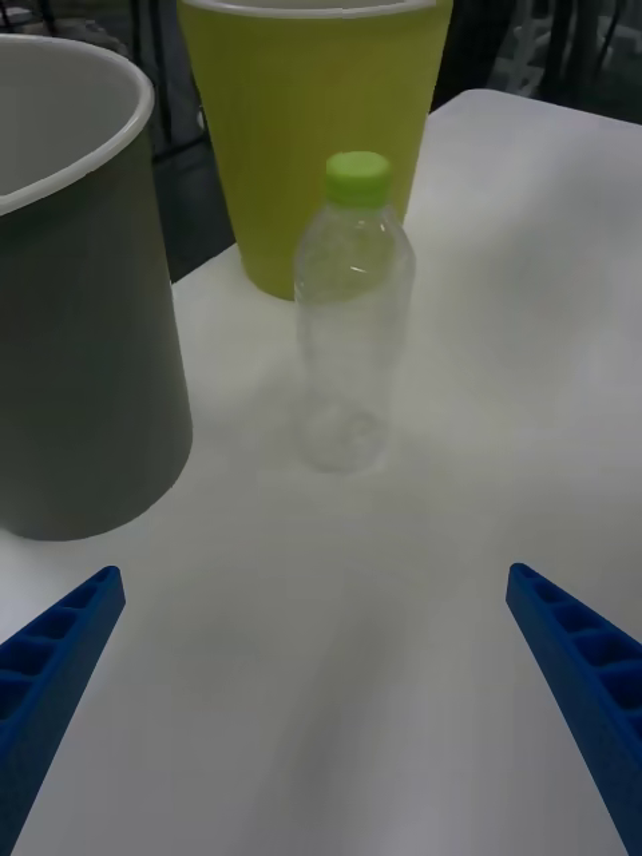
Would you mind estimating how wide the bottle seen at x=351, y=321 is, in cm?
6.0 centimeters.
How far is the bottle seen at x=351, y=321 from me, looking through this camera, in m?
0.269 meters.
